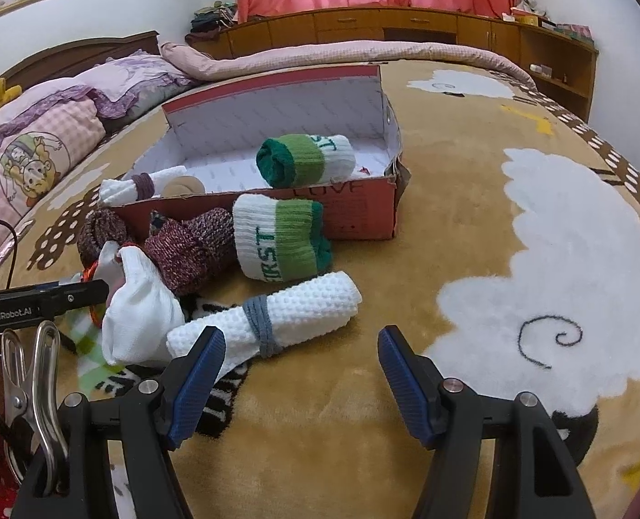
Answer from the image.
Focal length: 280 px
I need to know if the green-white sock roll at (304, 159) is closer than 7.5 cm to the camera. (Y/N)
N.

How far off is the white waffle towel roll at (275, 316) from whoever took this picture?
The depth is 14 cm.

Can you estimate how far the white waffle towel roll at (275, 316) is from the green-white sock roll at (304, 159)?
It's about 9 cm.

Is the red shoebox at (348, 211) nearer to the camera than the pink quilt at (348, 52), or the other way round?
Looks like the red shoebox.

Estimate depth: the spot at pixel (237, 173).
It's about 28 cm away.

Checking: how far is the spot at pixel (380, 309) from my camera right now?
Looks like 16 cm.

